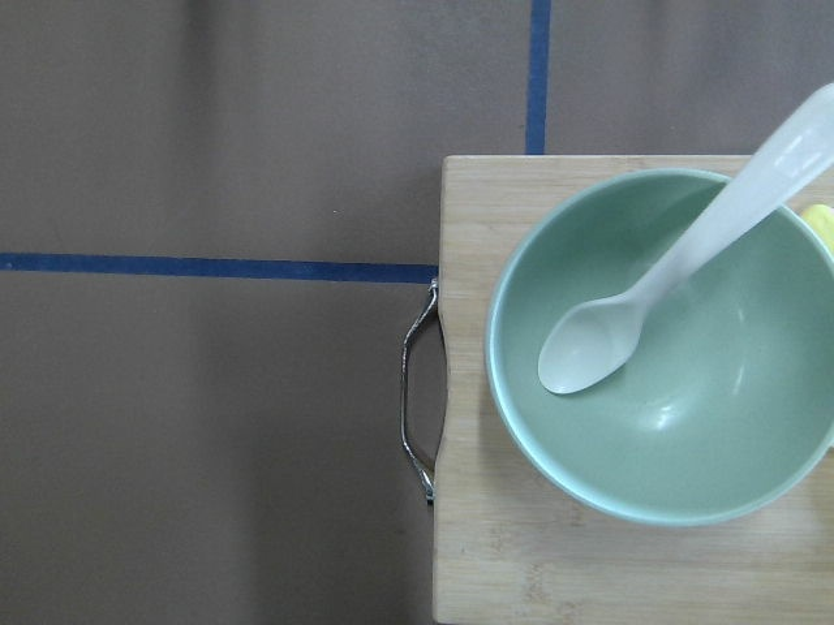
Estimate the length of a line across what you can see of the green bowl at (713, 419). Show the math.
Actual size ≈ 13.4 cm
Edge pixels: (659, 169), (659, 524)
Apparent size = 524 − 169 = 355 px
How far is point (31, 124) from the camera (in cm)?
33.7
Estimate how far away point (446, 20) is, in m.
0.323
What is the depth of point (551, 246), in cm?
24.9
